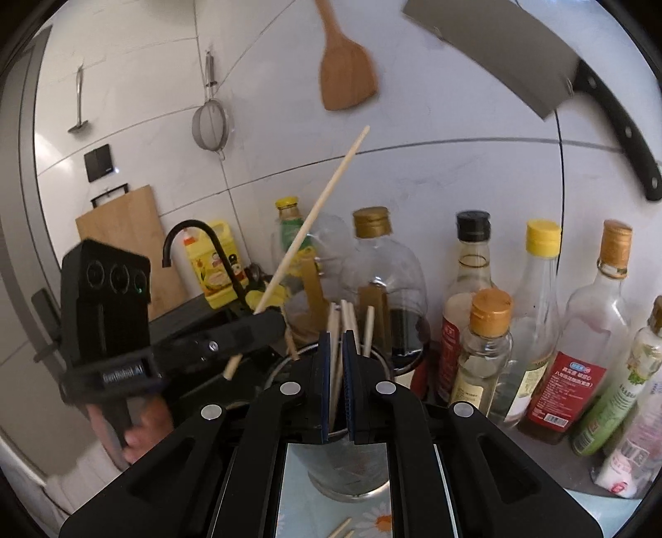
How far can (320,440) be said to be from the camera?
6.9cm

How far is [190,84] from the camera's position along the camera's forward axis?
0.535 meters

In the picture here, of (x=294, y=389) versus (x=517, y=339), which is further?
(x=517, y=339)

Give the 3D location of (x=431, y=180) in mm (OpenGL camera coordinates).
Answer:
(111, 104, -250)

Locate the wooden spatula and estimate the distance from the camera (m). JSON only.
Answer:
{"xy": [346, 75], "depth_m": 0.243}

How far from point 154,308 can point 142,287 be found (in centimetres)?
57.5

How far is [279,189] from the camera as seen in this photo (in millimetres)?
492

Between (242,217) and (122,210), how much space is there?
36.8 cm

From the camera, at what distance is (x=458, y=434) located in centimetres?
5.6

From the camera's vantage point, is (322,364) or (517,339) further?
(517,339)

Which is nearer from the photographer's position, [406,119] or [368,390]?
[368,390]

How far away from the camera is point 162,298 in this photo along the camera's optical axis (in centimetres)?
62.0

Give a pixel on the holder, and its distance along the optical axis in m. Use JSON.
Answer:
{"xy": [348, 464], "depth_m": 0.154}

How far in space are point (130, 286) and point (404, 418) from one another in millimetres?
198

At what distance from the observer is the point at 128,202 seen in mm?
509

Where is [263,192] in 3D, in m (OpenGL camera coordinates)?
(-0.153, 0.189, -0.547)

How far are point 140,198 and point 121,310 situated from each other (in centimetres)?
58.8

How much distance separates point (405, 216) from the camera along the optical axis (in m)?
0.300

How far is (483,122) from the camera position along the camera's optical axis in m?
0.174
